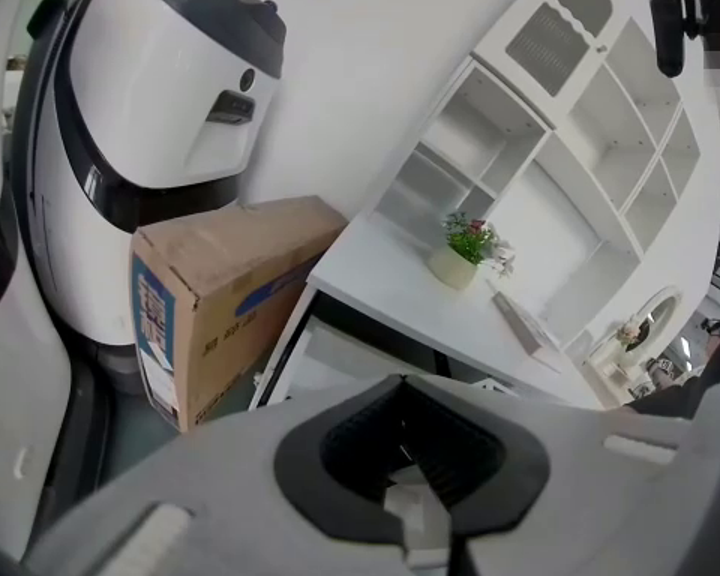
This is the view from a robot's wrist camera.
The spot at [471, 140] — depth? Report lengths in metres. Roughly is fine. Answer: 0.63 m
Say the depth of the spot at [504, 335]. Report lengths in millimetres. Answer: 483 mm
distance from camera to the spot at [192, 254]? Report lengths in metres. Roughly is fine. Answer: 0.30 m
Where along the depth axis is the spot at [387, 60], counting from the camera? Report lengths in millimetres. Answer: 542 mm
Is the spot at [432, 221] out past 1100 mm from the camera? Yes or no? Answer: no
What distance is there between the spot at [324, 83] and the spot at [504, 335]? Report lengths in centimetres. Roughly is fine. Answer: 97 cm
